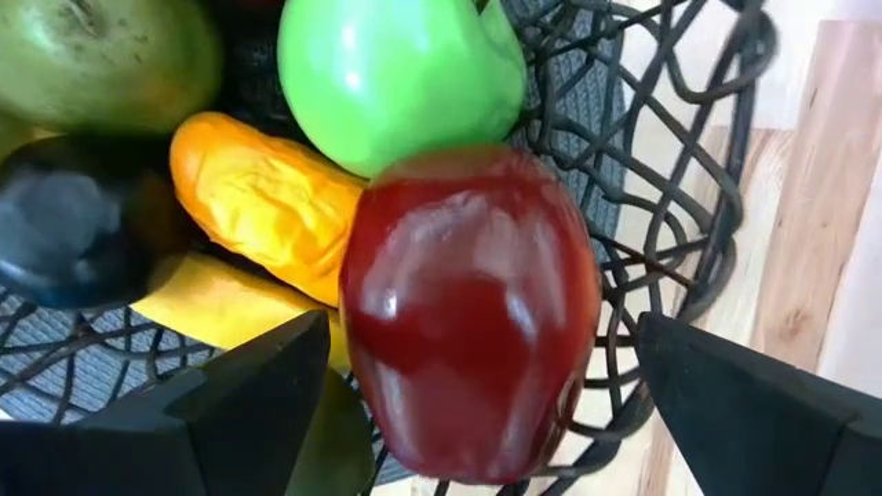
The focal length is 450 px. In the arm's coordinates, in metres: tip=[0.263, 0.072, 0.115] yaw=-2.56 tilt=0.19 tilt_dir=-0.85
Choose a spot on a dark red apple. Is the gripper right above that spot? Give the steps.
Dark red apple: pixel (469, 303)
Spot straight below the gripper: (486, 330)
Gap right in the picture ≈ -0.004 m
Gap up in the picture ≈ 0.009 m
Picture right, in the arm's axes = (cos(yaw), sin(yaw)) = (cos(-2.56), sin(-2.56)) = (-0.836, -0.549)
Picture up, in the arm's axes = (-sin(yaw), cos(yaw)) = (0.549, -0.836)
Move = gap right × picture right + gap up × picture up = -0.004 × (-0.836, -0.549) + 0.009 × (0.549, -0.836) = (0.008, -0.005) m
Target = tip + move = (0.263, 0.072) + (0.008, -0.005) = (0.271, 0.067) m
Length of the move = √(0.008² + (-0.005)²) = 0.009 m
Lined up (within 0.02 m)? 0.009 < 0.02, so yes
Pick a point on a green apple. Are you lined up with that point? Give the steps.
Green apple: pixel (393, 76)
Spot straight below the gripper: (486, 330)
Gap right in the picture ≈ -0.024 m
Gap up in the picture ≈ 0.064 m
Picture right, in the arm's axes = (cos(yaw), sin(yaw)) = (cos(-2.56), sin(-2.56)) = (-0.836, -0.549)
Picture up, in the arm's axes = (-sin(yaw), cos(yaw)) = (0.549, -0.836)
Move = gap right × picture right + gap up × picture up = -0.024 × (-0.836, -0.549) + 0.064 × (0.549, -0.836) = (0.055, -0.040) m
Target = tip + move = (0.263, 0.072) + (0.055, -0.040) = (0.318, 0.032) m
Length of the move = √(0.055² + (-0.040)²) = 0.068 m
Lined up (within 0.02 m)? 0.068 ≥ 0.02, so no
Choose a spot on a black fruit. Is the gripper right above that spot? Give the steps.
Black fruit: pixel (69, 226)
Spot straight below the gripper: (486, 330)
Gap right in the picture ≈ -0.125 m
Gap up in the picture ≈ 0.023 m
Picture right, in the arm's axes = (cos(yaw), sin(yaw)) = (cos(-2.56), sin(-2.56)) = (-0.836, -0.549)
Picture up, in the arm's axes = (-sin(yaw), cos(yaw)) = (0.549, -0.836)
Move = gap right × picture right + gap up × picture up = -0.125 × (-0.836, -0.549) + 0.023 × (0.549, -0.836) = (0.117, 0.049) m
Target = tip + move = (0.263, 0.072) + (0.117, 0.049) = (0.380, 0.121) m
Length of the move = √(0.117² + 0.049²) = 0.127 m
Lined up (within 0.02 m)? 0.127 ≥ 0.02, so no
